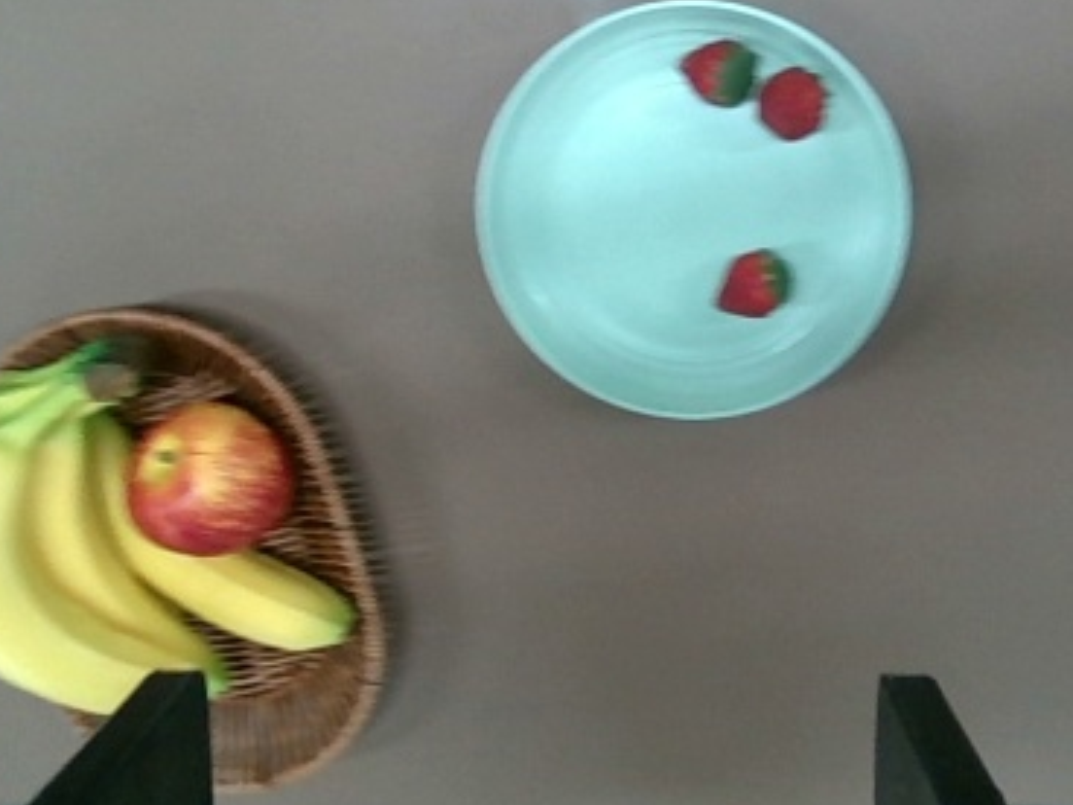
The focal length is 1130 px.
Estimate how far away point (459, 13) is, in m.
0.54
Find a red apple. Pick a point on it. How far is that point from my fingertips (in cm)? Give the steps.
Where the fingertips would meet: pixel (547, 699), depth ≈ 16.4 cm
Red apple: pixel (214, 473), depth ≈ 53.6 cm
Forward = object depth - fingertip depth = 53.6 - 16.4 = 37.2 cm
Right of the fingertips ≈ -18.2 cm
Down from the fingertips ≈ 3.4 cm
Straight-line distance = √(forward² + right² + down²) = √(37.2² + (-18.2)² + 3.4²) = 41.6 cm
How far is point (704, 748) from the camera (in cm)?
61.7
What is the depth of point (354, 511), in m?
0.61
